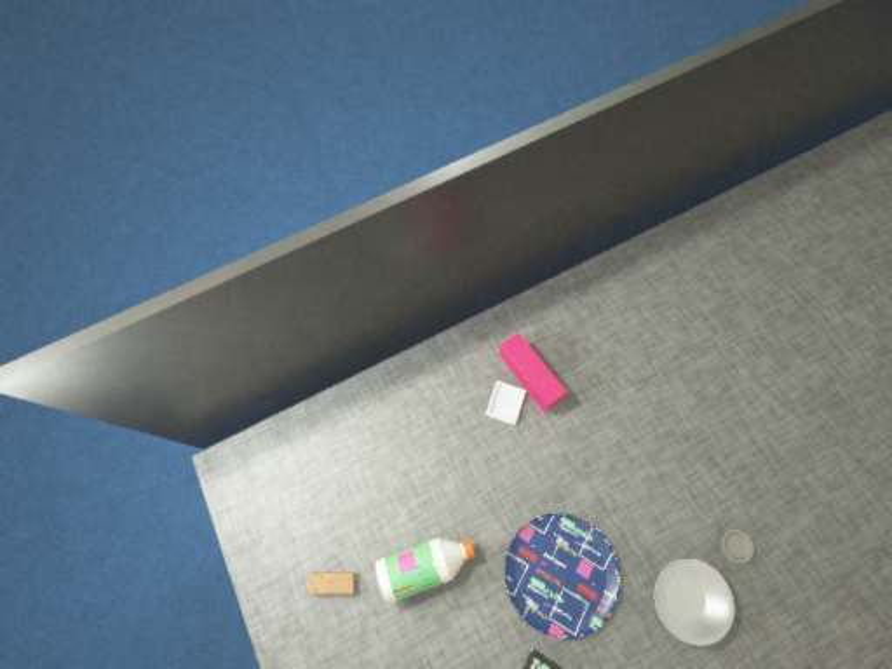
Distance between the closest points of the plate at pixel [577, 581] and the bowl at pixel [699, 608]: 5.1 cm
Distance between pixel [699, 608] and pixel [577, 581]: 19.6 cm
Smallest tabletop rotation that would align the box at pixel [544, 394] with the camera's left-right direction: 55°
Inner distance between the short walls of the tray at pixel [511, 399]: 6.0 cm
